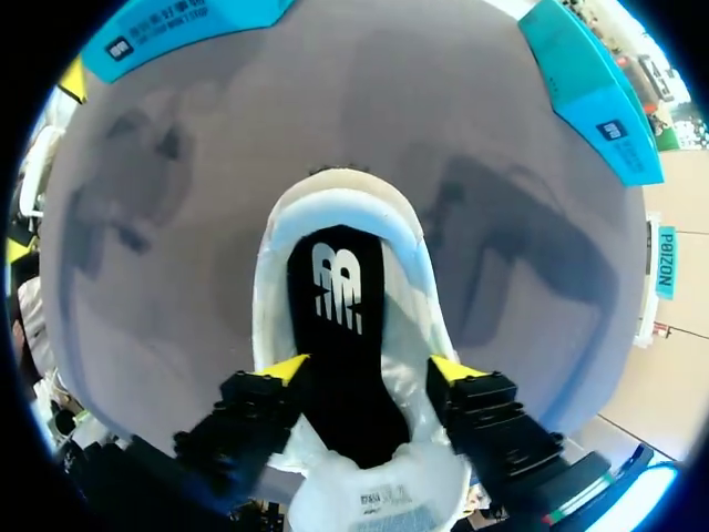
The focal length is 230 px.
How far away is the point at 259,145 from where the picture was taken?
159mm

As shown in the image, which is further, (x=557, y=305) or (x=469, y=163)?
(x=557, y=305)

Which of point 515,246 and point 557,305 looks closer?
point 515,246

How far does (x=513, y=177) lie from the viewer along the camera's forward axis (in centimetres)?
20.2

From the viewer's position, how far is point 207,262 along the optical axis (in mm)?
161

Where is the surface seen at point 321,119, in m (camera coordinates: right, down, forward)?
(-0.042, -0.131, 0.166)

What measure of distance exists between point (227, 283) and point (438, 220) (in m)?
0.185

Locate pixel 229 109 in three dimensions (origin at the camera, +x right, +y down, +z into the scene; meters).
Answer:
(-0.131, -0.153, 0.148)

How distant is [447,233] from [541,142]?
0.207 meters

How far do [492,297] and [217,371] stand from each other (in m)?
0.276

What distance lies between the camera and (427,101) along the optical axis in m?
0.179

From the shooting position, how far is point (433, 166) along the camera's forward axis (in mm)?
186

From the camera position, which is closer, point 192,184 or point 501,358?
point 192,184

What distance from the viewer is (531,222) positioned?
0.211 metres

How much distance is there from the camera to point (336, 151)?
0.171m

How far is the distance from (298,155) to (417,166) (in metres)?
0.100

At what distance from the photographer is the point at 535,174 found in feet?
0.682
